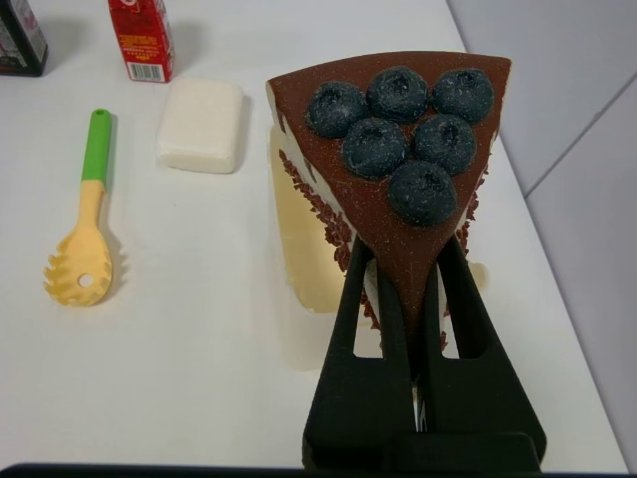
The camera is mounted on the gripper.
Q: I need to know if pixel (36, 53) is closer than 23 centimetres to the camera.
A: No.
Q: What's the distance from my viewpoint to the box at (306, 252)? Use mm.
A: Approx. 332 millimetres.
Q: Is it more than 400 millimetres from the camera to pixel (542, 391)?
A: No.
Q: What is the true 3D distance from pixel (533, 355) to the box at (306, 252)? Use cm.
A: Approx. 19.7 centimetres.
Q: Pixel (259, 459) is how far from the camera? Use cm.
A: Approx. 26.8 centimetres.
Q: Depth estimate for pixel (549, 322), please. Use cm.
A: Approx. 34.1 centimetres.
